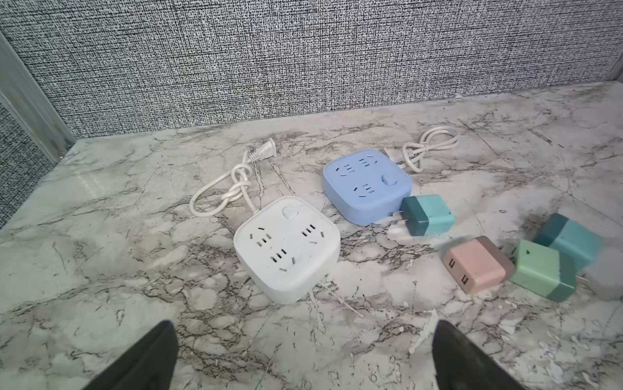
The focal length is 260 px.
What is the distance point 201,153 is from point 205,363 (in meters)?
0.307

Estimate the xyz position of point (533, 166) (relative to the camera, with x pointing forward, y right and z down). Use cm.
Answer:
(39.6, 32.5, -4.0)

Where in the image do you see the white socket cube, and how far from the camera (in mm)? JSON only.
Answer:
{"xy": [286, 249], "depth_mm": 272}

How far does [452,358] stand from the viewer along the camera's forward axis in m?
0.083

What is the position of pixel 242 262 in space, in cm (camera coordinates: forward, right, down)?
(27.9, -7.4, 6.8)

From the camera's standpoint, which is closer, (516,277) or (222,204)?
(516,277)

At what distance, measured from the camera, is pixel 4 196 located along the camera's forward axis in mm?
412

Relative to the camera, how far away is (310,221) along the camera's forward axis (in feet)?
0.972

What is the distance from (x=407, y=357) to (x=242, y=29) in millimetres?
501

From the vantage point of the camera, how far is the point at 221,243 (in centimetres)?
31.5

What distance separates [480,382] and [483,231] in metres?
0.297

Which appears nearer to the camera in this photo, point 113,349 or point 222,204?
point 113,349

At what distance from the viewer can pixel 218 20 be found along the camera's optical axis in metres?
0.433

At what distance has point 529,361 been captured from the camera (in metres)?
0.230

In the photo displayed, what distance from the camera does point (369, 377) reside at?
0.224m

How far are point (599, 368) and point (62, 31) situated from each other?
771mm

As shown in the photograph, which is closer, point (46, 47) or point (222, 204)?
point (222, 204)

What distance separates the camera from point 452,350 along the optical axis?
0.084 m
